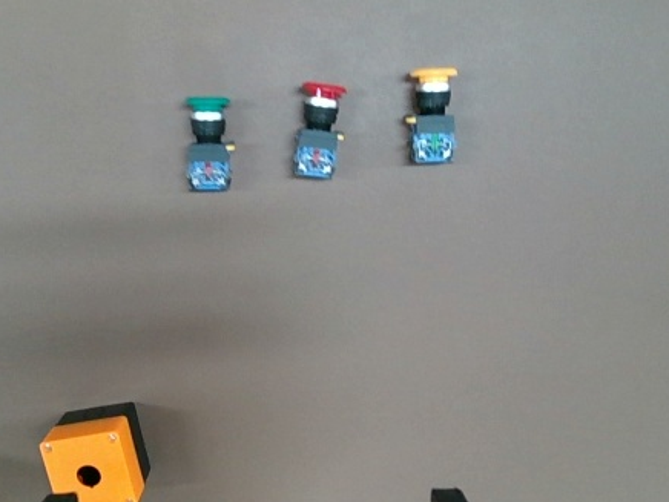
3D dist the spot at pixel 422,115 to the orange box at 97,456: 0.41m
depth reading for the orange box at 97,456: 0.50m
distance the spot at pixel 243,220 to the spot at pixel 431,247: 0.18m
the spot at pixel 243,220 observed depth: 0.54m
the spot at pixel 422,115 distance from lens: 0.51m
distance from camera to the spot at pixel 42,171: 0.51m
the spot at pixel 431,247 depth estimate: 0.56m
